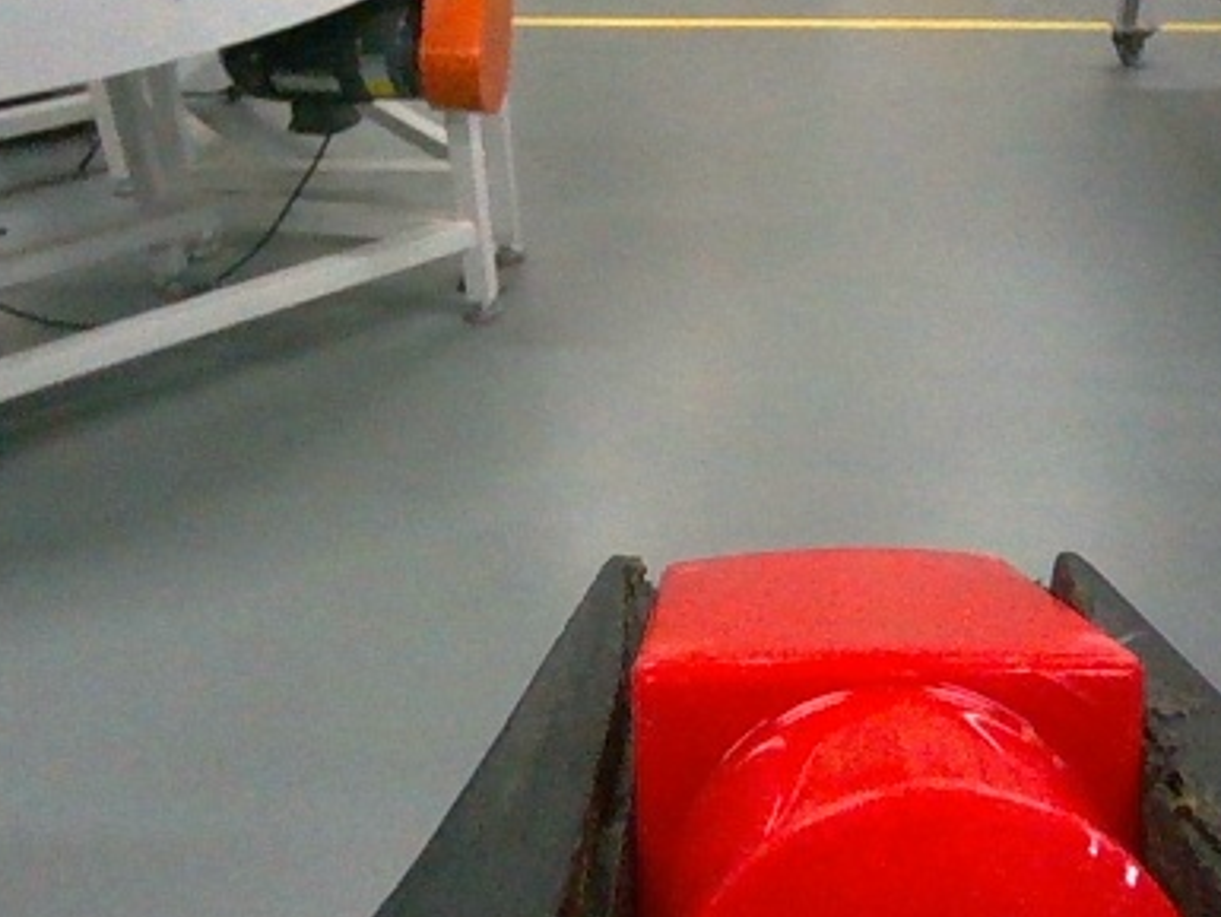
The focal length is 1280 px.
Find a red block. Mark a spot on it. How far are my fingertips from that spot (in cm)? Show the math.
Where the fingertips would meet: at (841, 626), depth ≈ 10.1 cm
Red block: at (889, 744), depth ≈ 7.1 cm
Ahead = object depth - fingertip depth = 7.1 - 10.1 = -3.0 cm
Right of the fingertips ≈ 0.0 cm
Down from the fingertips ≈ 0.0 cm
Distance = √(ahead² + right² + down²) = √((-3.0)² + 0.0² + 0.0²) = 3.0 cm
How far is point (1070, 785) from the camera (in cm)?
7.3
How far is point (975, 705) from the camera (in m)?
0.076
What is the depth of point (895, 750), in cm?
7.0
